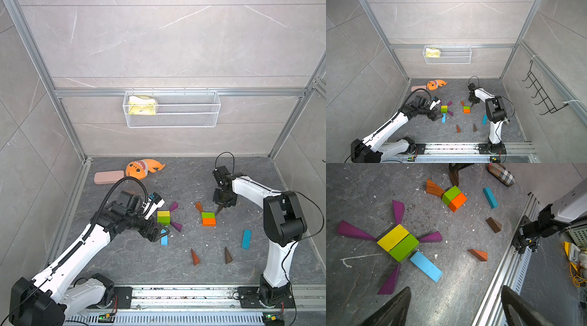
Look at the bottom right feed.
Input: How far forward along the gripper's axis does the yellow brick at (393, 237) sit relative to the gripper's fingertips (centimetres)?
Output: around 12.4 centimetres
Input: Given the gripper's current pointing direction, how far ahead of the fingertips is the green brick at (403, 247) (centimetres)?
Output: around 11.7 centimetres
Input: How far past the fingertips, in the pointing direction, is the light-blue bar at (426, 265) (centimetres)?
Output: around 11.7 centimetres
